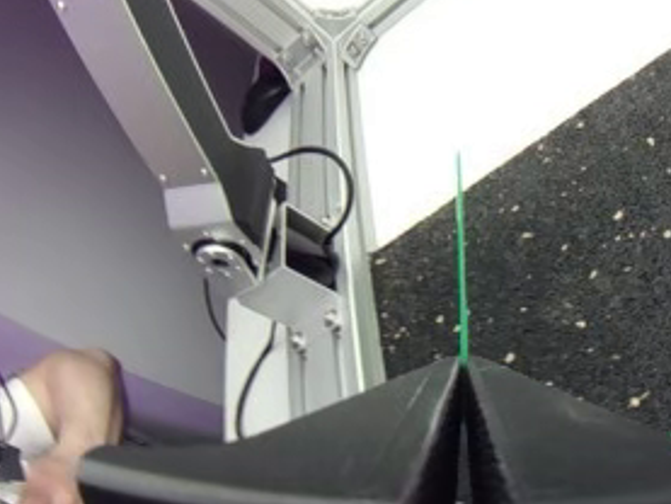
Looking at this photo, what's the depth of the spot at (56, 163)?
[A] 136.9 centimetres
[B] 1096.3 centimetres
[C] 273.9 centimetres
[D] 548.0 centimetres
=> [A]
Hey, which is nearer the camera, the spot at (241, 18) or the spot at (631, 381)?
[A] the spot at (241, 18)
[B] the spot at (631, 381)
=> [B]
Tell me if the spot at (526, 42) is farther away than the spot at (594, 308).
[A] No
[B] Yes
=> [B]
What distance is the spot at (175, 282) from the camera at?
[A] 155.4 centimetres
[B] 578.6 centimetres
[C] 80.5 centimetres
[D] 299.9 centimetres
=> [A]
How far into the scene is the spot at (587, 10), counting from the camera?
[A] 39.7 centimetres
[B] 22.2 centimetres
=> [A]
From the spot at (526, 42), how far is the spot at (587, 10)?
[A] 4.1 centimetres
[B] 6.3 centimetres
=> [B]
